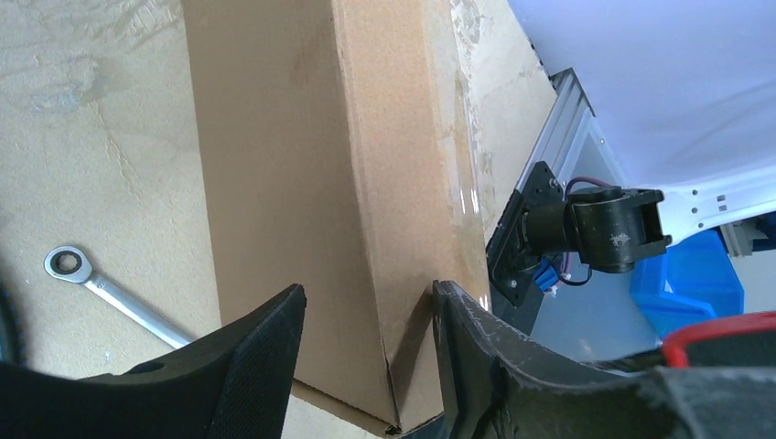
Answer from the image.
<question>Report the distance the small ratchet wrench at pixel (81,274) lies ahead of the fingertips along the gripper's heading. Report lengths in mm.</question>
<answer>roughly 47mm</answer>
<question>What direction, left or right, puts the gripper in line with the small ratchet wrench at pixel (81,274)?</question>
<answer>left</answer>
